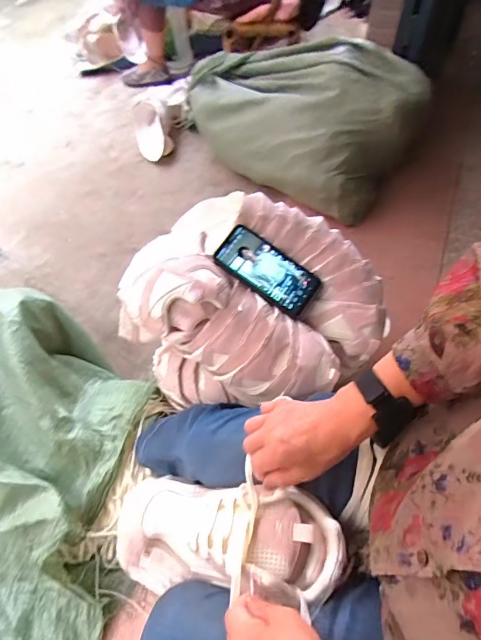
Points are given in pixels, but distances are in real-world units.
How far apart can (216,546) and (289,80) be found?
3.995 ft

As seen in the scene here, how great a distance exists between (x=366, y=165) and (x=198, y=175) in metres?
0.57

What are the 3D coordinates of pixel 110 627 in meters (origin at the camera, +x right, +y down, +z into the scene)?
(-0.231, 0.555, 0.751)

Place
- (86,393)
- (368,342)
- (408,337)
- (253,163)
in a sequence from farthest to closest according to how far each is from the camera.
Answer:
(253,163) → (86,393) → (368,342) → (408,337)

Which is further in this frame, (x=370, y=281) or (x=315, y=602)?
(x=370, y=281)

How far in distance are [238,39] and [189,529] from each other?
5.785 feet

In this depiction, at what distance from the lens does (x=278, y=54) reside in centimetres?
117.3

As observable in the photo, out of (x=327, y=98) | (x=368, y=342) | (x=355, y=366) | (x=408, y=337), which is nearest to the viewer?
(x=408, y=337)

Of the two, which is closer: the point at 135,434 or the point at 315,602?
the point at 315,602

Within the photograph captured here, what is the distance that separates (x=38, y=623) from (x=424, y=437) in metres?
0.75

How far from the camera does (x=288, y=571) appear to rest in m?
0.39

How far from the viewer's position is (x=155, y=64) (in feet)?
5.81

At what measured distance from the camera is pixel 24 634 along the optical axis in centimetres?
73.2

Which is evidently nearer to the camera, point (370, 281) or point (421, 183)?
point (370, 281)

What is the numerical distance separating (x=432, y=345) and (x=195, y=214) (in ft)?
1.78

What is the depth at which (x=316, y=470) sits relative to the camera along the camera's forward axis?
0.39 meters

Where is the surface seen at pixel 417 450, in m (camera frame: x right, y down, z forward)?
(0.176, 0.129, 0.388)

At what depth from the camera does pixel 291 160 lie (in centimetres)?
115.6

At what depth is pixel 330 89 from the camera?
3.520 feet

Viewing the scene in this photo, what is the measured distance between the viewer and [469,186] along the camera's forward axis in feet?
4.12

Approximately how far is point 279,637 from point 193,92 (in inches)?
56.63

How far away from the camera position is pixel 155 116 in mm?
1544

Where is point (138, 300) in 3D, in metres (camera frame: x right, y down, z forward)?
(-0.152, -0.030, 0.610)
